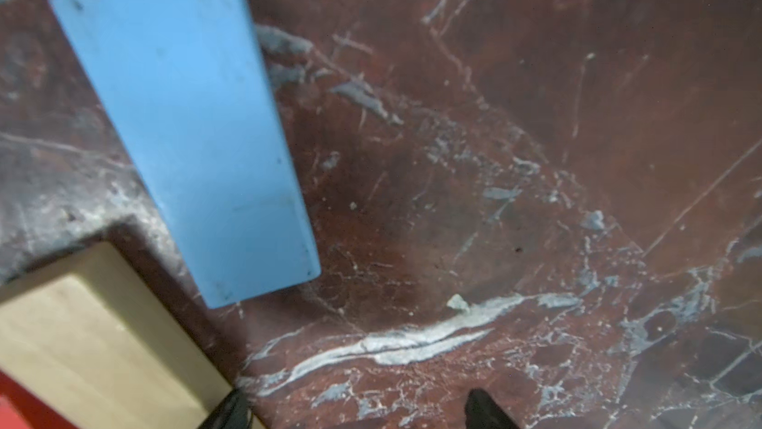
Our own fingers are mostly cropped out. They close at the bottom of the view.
In the wrist camera's image, what's the vertical gap between the loose blue block and the gripper's pointing direction? Report lengths in mm. Roughly is fine. -> Up: 78 millimetres
Sideways adjustment for the loose blue block? Report lengths in mm. Roughly is fine. -> Left: 32 millimetres
